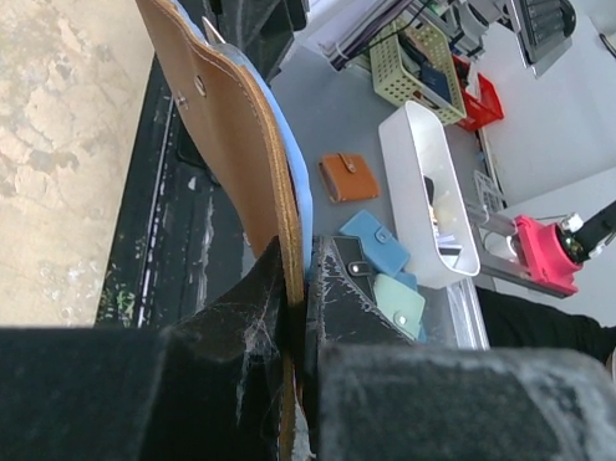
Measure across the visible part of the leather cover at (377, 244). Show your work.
Physical size ≈ 10.5 cm
Edges: (351, 219), (402, 268)
Size in pixels = √((402 - 351)² + (268 - 219)²) = 71 px
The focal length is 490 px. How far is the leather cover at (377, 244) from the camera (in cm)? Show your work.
Depth = focal length × physical size / size in pixels = 490 × 10.5 / 71 = 72.5 cm
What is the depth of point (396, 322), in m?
0.65
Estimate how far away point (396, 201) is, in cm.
82.4
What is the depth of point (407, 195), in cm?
80.5
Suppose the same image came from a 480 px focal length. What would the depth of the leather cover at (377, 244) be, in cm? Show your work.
Depth = focal length × physical size / size in pixels = 480 × 10.5 / 71 = 71.0 cm
